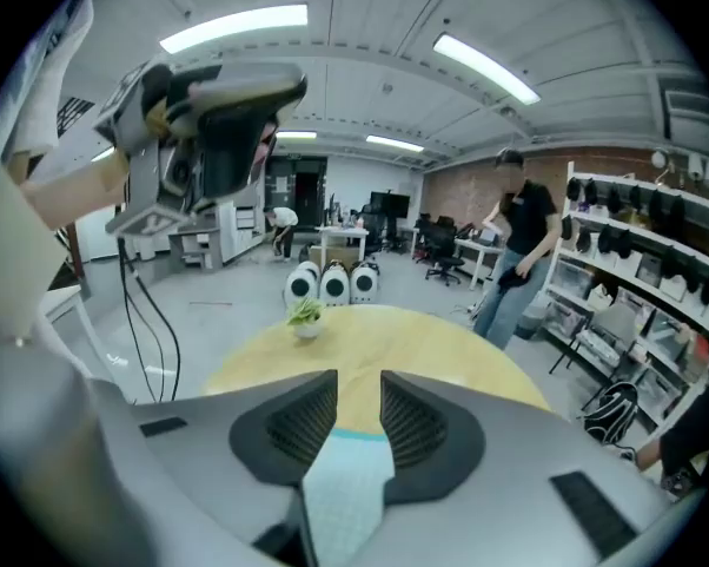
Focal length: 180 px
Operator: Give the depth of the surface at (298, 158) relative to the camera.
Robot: about 448 cm
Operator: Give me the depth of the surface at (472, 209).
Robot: about 322 cm
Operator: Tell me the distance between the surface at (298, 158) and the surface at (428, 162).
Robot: about 376 cm
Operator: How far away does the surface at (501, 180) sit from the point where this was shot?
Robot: about 242 cm
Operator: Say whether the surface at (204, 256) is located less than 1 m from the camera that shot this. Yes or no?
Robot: no
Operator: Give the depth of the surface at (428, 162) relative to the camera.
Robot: about 429 cm
